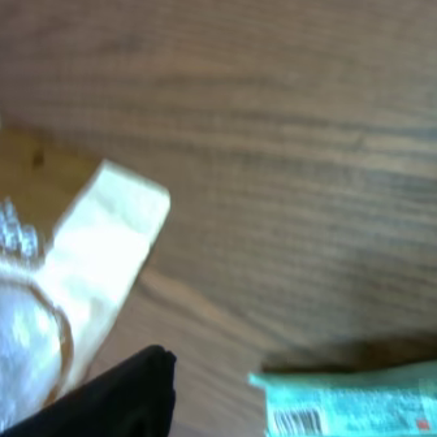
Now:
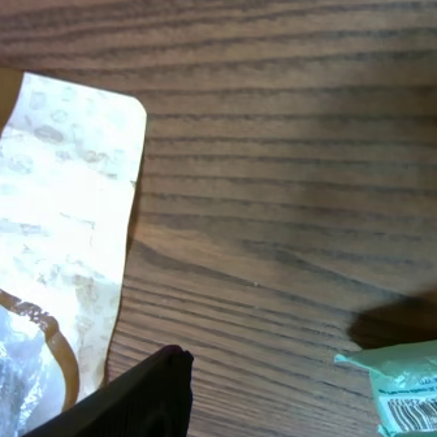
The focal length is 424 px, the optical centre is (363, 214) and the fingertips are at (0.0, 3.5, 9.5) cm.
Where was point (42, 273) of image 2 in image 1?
[73, 291]
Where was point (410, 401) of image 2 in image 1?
[287, 411]
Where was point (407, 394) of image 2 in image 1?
[286, 407]
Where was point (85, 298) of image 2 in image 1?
[94, 313]
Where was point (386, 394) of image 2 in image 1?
[274, 405]
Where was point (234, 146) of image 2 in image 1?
[221, 235]
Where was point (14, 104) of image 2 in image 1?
[93, 182]
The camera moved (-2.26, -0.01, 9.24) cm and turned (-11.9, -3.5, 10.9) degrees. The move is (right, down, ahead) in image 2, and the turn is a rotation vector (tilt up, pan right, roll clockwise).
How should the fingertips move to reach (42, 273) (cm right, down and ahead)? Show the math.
In image 1: (73, 291)
Lens distortion: small
With the camera's turn undone = (73, 291) rotated by (11.9, 3.5, -10.9) degrees = (127, 249)
Shift in x = 127 - 42 = 85 px
Pixels from centre = 127 - 363 = -236 px
Depth = (focal length · move right - pixels from centre · move ahead) / shift = (424 · (-2.26) - (-236) · 9.24) / 85 = (-958.24 - (-2180.64)) / 85 = 1222.4 / 85 = 14.4 cm
Right of the camera ≈ -11.1 cm
Down from the camera ≈ 2.0 cm
Offset = (right, down, depth) - fingertips = (-11.1, 2.0, 14.4) - (0.0, 3.5, 9.5) = (-11.1, -1.5, 4.9) cm
Between the fingers? no
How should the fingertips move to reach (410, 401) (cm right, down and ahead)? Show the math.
In image 1: (287, 411)
Lens distortion: small
With the camera's turn undone = (287, 411) rotated by (11.9, 3.5, -10.9) degrees = (345, 319)
Shift in y = 319 - 401 = -82 px
Pixels from centre = 319 - 214 = 105 px
Depth = (focal length · move down - pixels from centre · move ahead) / shift = (424 · (-0.01) - 105 · 9.24) / (-82) = (-4.24 - 970.2) / (-82) = -974.44 / (-82) = 11.9 cm
Right of the camera = (x - centre x) · depth / focal length = (410 - 363) · 11.9 / 424 = 1.3 cm
Down from the camera = (y - centre y) · depth / focal length = (401 - 214) · 11.9 / 424 = 5.2 cm
Offset = (right, down, depth) - fingertips = (1.3, 5.2, 11.9) - (0.0, 3.5, 9.5) = (1.3, 1.7, 2.4) cm
Between the fingers? no
